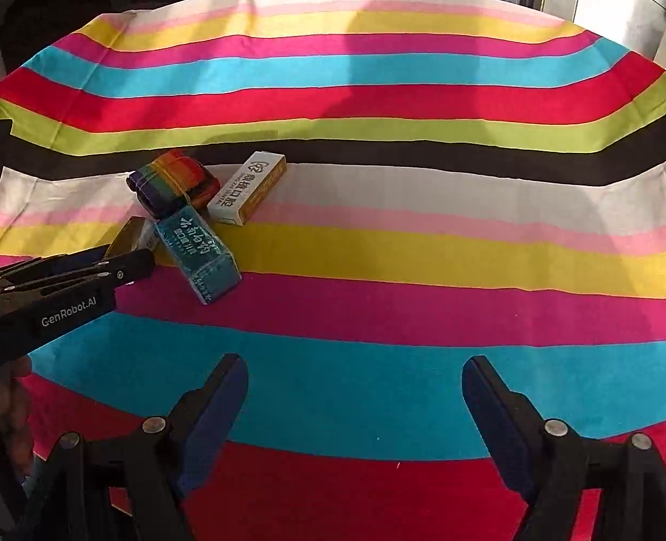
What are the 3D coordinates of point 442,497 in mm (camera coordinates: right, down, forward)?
(49, 105, 121)

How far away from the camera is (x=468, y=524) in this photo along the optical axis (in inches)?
4.39

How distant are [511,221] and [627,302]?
117 mm

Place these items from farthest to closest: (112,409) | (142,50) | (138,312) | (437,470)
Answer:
(142,50), (138,312), (112,409), (437,470)

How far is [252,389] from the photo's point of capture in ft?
0.523

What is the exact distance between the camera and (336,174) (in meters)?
0.271

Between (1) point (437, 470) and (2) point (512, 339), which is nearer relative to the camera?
(1) point (437, 470)

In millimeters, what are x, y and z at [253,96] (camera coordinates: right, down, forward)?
(-103, -219, 370)

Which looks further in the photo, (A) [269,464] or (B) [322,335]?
(B) [322,335]

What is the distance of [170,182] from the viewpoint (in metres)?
0.227

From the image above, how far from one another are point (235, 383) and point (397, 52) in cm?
43.1

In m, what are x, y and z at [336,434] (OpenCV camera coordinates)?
(0.001, 0.078, 0.144)

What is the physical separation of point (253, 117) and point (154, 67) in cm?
23.9

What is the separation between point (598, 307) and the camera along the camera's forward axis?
6.93 inches

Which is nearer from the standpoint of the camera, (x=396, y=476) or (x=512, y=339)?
(x=396, y=476)

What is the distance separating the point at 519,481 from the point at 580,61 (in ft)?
1.551

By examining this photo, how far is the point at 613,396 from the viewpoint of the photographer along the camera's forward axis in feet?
0.446

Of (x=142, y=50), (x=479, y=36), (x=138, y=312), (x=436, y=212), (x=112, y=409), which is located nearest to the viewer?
(x=112, y=409)

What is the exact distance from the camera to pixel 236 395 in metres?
0.101

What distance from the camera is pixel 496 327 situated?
0.573ft

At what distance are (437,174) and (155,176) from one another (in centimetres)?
23.4

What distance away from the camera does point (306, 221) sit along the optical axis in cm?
23.6
